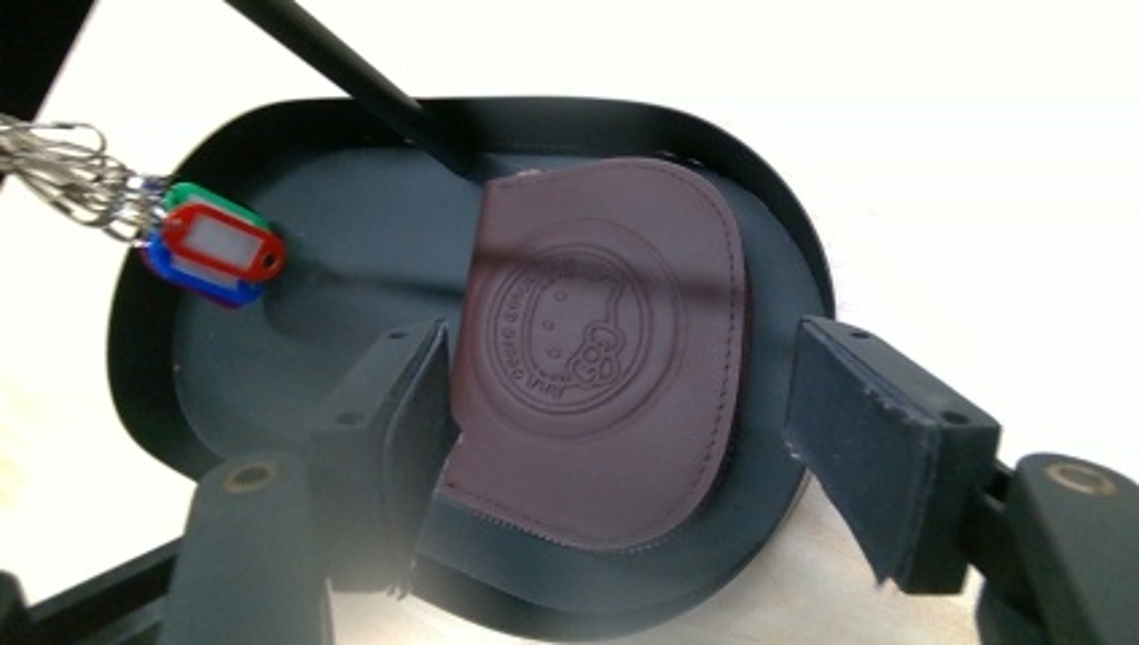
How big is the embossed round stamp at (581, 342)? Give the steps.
Physical span ≈ 6.0 cm
Endpoints: (581, 221), (581, 434)
Apparent span = 434 - 221 = 213 px
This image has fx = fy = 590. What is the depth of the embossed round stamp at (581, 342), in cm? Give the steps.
Depth = focal length * physical span / apparent span = 590 * 6.0 / 213 = 16.6 cm
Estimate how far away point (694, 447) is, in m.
0.146
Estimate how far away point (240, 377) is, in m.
0.253
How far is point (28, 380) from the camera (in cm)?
32.2
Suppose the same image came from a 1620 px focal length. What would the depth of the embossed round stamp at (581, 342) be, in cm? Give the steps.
Depth = focal length * physical span / apparent span = 1620 * 6.0 / 213 = 45.6 cm
